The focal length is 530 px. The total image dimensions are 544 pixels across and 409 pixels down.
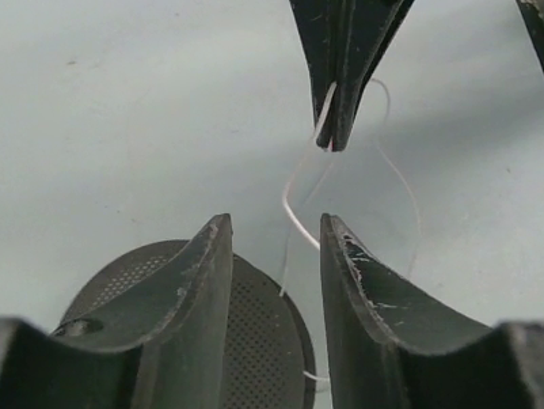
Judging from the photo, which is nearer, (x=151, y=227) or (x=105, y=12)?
(x=151, y=227)

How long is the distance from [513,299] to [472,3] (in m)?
0.281

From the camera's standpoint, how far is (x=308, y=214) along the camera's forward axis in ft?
1.553

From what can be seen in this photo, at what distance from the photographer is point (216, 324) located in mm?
119

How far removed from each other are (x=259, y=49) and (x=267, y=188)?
0.493 ft

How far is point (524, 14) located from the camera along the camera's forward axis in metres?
0.483

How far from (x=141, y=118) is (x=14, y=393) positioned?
52.4 cm

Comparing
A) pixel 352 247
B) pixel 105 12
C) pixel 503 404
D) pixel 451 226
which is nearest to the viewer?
pixel 503 404

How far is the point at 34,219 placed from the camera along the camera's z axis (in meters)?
0.534

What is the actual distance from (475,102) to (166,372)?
0.459 metres

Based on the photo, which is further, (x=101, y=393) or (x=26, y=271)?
(x=26, y=271)

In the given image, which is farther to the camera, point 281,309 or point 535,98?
point 535,98

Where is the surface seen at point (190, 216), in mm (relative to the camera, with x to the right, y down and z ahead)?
(-76, 11, 498)

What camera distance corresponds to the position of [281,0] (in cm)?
54.6

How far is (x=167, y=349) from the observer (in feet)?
0.235

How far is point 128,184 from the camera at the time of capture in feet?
1.712

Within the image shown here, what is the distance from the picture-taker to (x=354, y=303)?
89mm

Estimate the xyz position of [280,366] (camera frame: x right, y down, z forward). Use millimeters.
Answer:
(6, 112, 378)

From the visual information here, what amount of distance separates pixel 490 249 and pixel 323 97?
286 mm

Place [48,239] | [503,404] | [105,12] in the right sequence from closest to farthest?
[503,404]
[48,239]
[105,12]

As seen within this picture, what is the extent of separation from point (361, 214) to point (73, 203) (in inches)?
11.12

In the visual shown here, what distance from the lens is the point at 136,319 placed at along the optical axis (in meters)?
0.081

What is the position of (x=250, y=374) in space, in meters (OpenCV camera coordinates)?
(-0.015, 0.118, 0.381)
